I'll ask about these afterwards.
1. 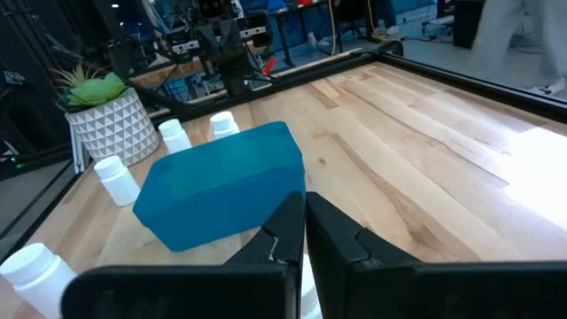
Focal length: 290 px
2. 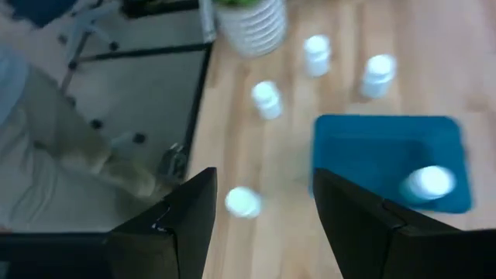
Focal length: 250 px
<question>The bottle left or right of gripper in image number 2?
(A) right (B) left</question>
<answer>(A)</answer>
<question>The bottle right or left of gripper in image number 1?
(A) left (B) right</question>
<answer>(A)</answer>
